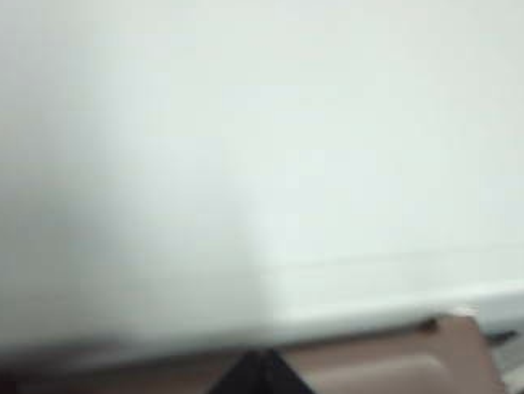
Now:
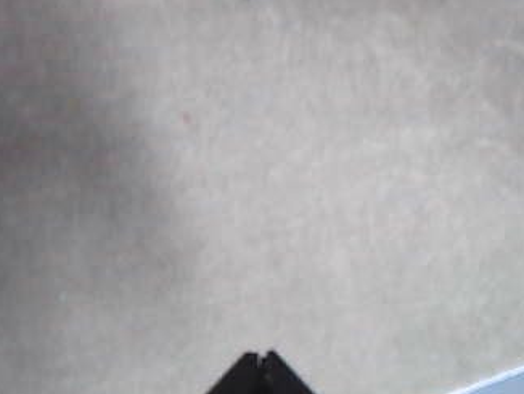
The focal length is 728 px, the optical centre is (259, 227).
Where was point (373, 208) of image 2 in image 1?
out of view
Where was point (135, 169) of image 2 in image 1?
out of view
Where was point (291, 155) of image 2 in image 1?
out of view
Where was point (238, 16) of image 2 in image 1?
out of view
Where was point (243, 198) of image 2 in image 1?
out of view
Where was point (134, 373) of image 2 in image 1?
out of view
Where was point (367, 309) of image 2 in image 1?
out of view
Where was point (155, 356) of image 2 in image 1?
out of view
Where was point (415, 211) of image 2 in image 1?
out of view
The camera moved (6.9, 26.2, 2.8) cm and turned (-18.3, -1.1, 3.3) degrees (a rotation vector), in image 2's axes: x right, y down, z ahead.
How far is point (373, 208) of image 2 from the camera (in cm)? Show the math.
Same point in image 1: out of view, so can't triangulate
Depth ≈ 32.5 cm
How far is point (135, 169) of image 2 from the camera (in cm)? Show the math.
Same point in image 1: out of view, so can't triangulate
Depth ≈ 29.7 cm
